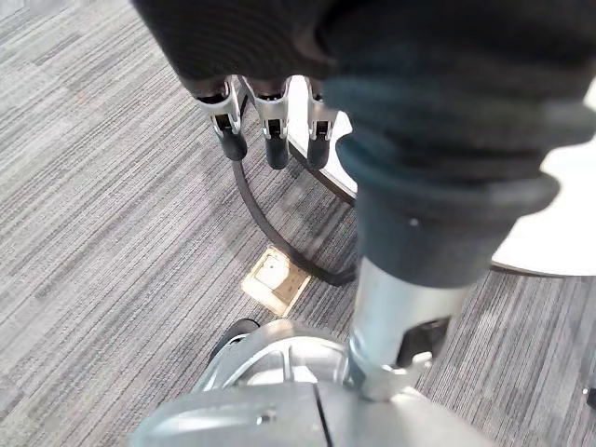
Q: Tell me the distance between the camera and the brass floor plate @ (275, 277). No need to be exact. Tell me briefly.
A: Maybe 0.60 metres.
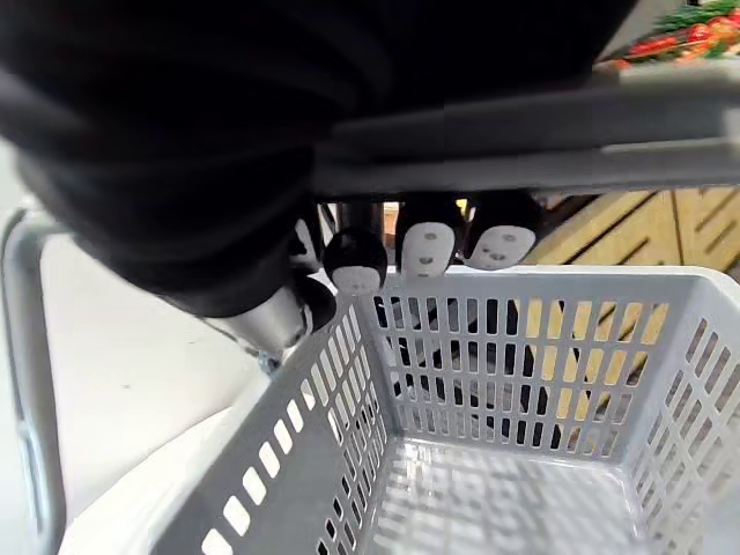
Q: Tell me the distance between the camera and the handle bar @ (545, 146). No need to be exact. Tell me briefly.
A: Maybe 0.06 metres.
